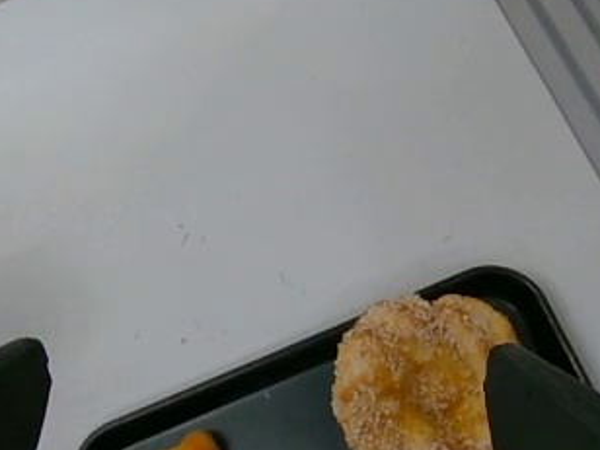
Depth reading at the surface at x=180, y=24 in centimeters?
about 65.9 centimeters
Depth reading at the surface at x=540, y=437 in centimeters?
about 11.3 centimeters
Depth reading at the surface at x=585, y=232 in centimeters?
about 52.9 centimeters
Depth reading at the surface at x=334, y=324 in centimeters?
about 53.9 centimeters
Depth reading at the surface at x=90, y=115 in centimeters?
about 64.3 centimeters
Depth reading at the surface at x=246, y=299 in centimeters?
about 55.8 centimeters
So is the surface at x=205, y=308 further from the camera than 100 centimeters, would you say? (yes/no)
no
